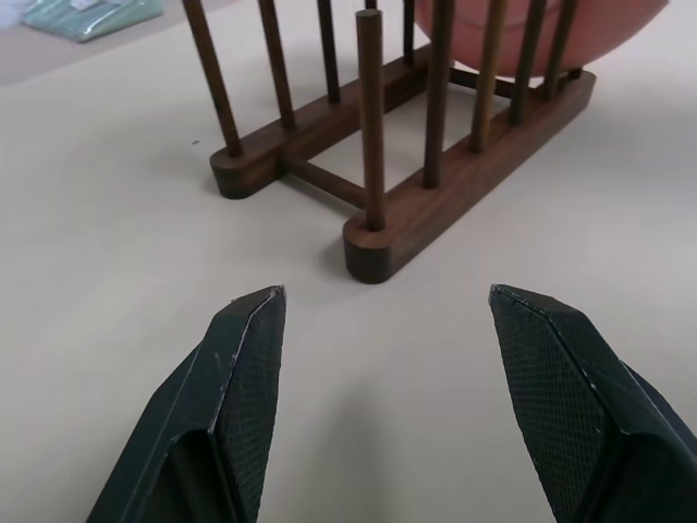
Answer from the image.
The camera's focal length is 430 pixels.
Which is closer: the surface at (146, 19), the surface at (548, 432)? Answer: surface at (548, 432)
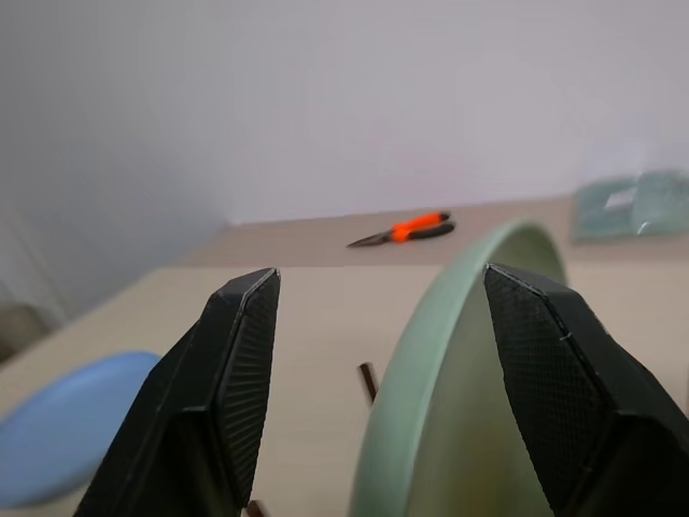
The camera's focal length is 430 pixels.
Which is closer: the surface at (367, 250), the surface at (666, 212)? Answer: surface at (666, 212)
